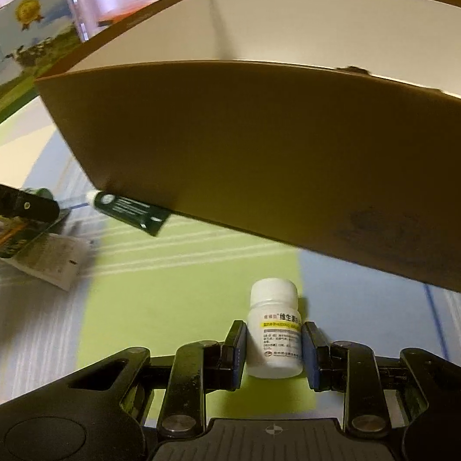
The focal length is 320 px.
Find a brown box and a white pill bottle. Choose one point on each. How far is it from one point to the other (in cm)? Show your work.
Brown box: at (193, 107), depth ~ 13.2 cm
White pill bottle: at (273, 356), depth ~ 12.2 cm
Gap in the image plane ~ 11.1 cm
Depth gap = 13.2 - 12.2 = 1.0 cm
Distance = sqrt(gap in the image plane**2 + depth gap**2) = sqrt(11.1**2 + 1.0**2) = 11.1 cm
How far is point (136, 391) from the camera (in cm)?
7.3
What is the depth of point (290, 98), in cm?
11.1
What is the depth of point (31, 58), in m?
0.363
